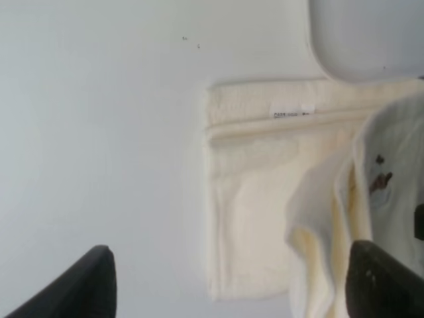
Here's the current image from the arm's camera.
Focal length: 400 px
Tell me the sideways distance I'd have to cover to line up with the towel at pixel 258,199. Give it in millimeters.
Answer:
Right: 25 mm
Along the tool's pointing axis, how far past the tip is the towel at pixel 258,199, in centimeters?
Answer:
12.4 cm
